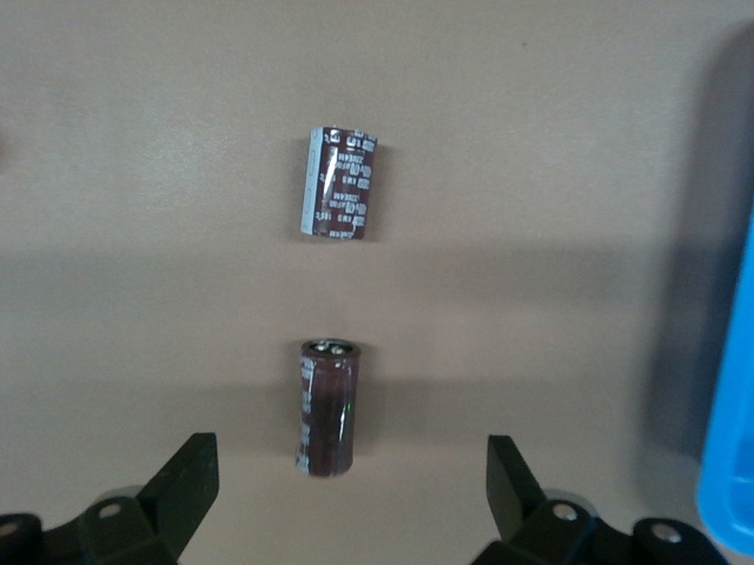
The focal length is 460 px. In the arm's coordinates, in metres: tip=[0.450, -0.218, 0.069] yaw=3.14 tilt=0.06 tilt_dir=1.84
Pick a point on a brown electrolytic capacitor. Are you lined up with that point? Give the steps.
Brown electrolytic capacitor: pixel (328, 359)
Spot straight below the gripper: (357, 400)
Error right in the image ≈ -0.013 m
Error up in the image ≈ 0.022 m
Image right, in the arm's axes = (cos(yaw), sin(yaw)) = (cos(3.14), sin(3.14)) = (-1.000, 0.002)
Image up, in the arm's axes = (-sin(yaw), cos(yaw)) = (-0.002, -1.000)
Move = error right * image right + error up * image up = -0.013 * (-1.000, 0.002) + 0.022 * (-0.002, -1.000) = (0.013, -0.022) m
Target = tip + move = (0.450, -0.218) + (0.013, -0.022) = (0.463, -0.240) m
Distance to move = sqrt(0.013^2 + (-0.022)^2) = 0.026 m
Lined up (within 0.02 m)? 0.026 >= 0.02, so no
